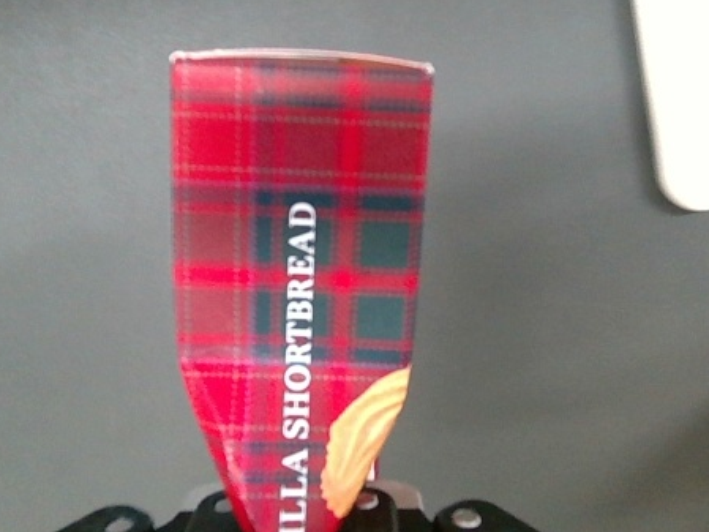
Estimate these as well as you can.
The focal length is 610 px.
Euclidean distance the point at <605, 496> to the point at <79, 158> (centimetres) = 48.6
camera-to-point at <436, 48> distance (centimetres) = 41.0
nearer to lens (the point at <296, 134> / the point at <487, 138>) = point at <296, 134>
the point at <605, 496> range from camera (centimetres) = 51.2
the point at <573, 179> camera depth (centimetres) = 44.0
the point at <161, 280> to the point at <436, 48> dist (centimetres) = 25.1
